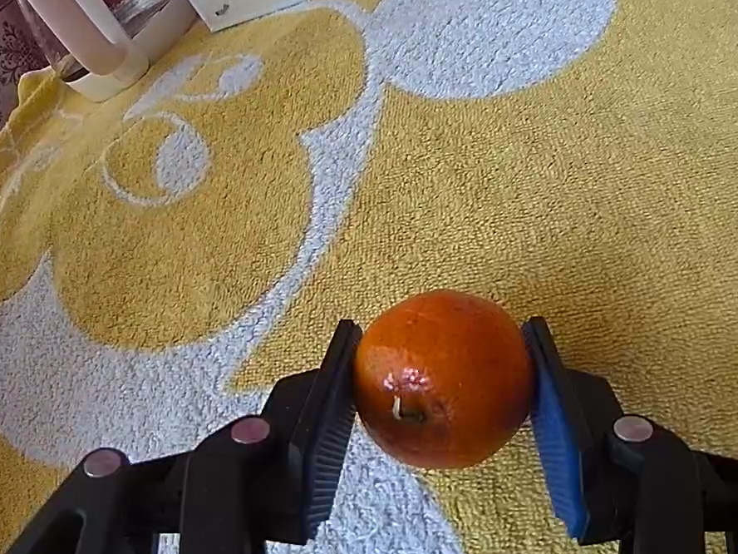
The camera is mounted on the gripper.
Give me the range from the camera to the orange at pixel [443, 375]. 9.2cm.
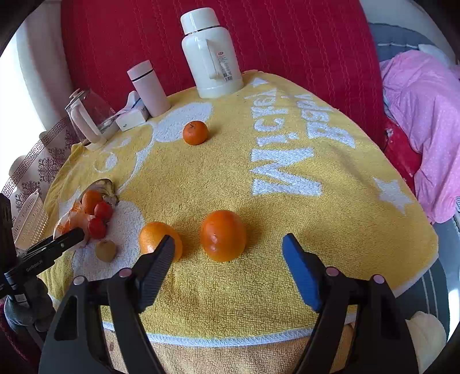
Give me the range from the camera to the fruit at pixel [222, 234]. 12.4cm.
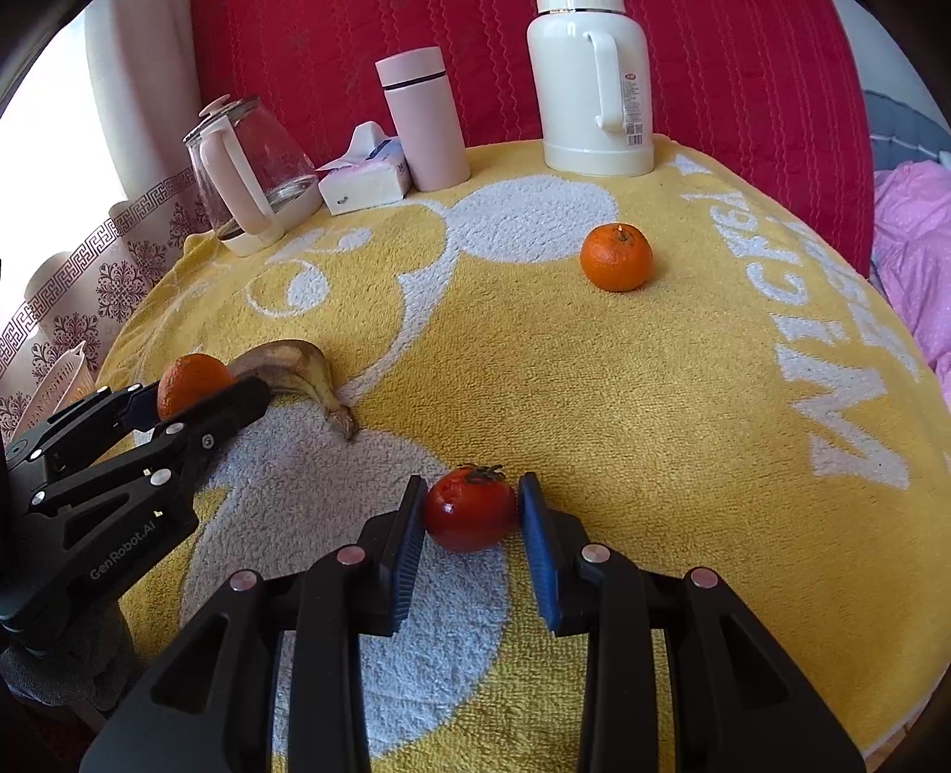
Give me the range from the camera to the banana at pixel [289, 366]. 17.1cm.
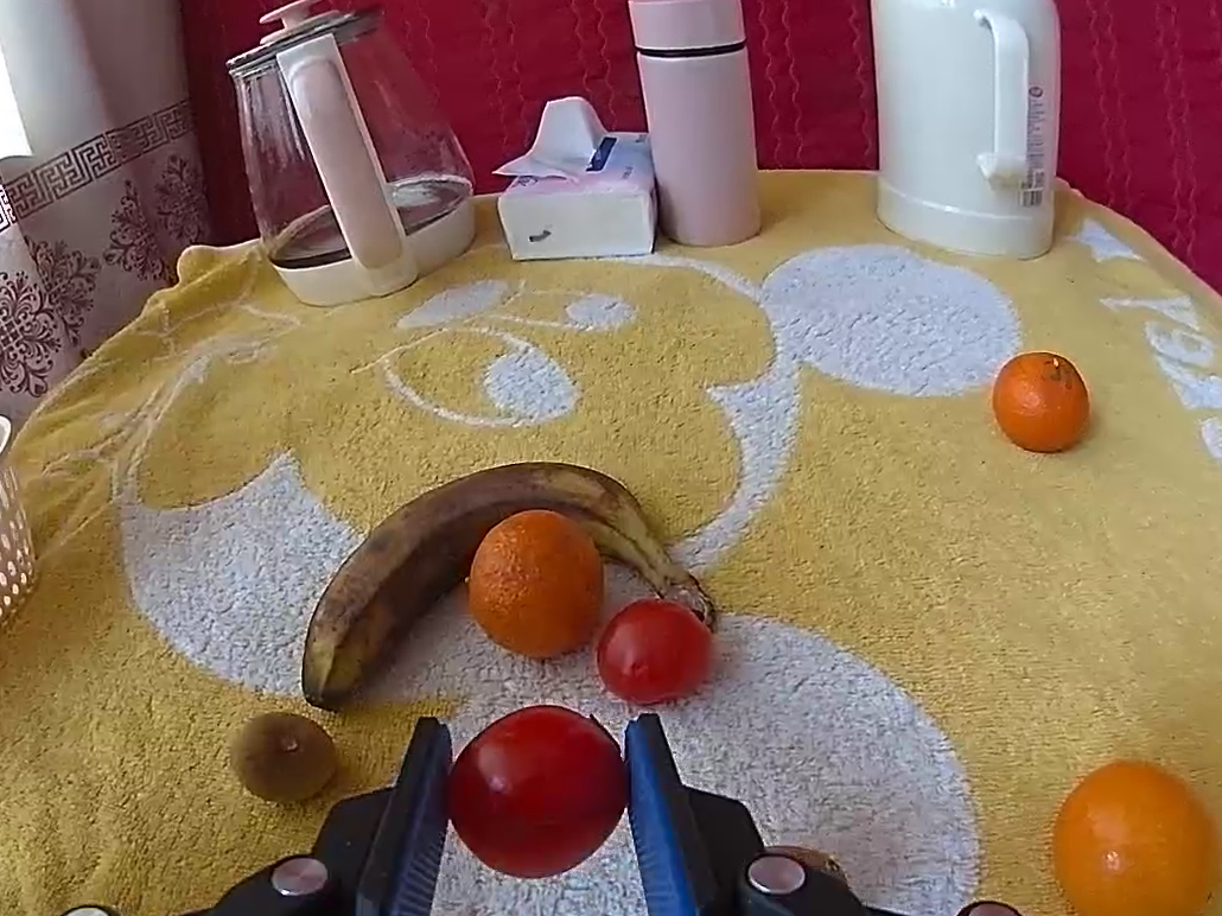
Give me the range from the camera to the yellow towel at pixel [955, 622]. 18.8cm.
